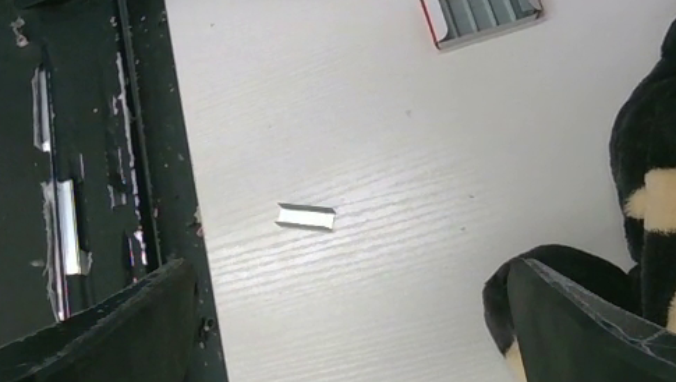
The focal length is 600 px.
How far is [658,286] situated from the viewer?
22.0 cm

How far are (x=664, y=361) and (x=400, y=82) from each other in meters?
0.332

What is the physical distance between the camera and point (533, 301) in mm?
127

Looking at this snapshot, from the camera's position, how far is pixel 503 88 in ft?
1.252

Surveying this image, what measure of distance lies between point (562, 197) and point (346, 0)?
0.667ft

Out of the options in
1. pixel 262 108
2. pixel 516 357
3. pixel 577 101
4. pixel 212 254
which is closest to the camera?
pixel 516 357

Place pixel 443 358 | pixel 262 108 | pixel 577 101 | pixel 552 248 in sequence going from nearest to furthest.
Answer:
pixel 552 248 < pixel 443 358 < pixel 577 101 < pixel 262 108

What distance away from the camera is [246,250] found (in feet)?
1.274

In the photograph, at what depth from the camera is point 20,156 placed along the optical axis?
17.56 inches

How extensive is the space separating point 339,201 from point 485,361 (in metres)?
0.131

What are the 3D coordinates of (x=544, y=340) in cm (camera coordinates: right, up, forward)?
(4.2, -3.0, 11.9)

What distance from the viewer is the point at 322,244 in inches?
14.85

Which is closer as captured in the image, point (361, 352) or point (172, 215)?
point (361, 352)

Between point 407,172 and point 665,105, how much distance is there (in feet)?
0.497

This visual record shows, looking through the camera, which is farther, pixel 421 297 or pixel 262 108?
pixel 262 108

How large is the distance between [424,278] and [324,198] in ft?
0.270

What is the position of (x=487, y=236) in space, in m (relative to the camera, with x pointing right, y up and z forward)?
(0.089, -0.027, 0.355)

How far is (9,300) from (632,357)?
16.63 inches

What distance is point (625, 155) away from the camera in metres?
0.295

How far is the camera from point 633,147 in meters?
0.290

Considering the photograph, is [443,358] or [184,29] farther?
[184,29]

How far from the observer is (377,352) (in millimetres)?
349

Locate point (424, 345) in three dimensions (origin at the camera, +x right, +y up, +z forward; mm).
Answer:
(50, -89, 344)
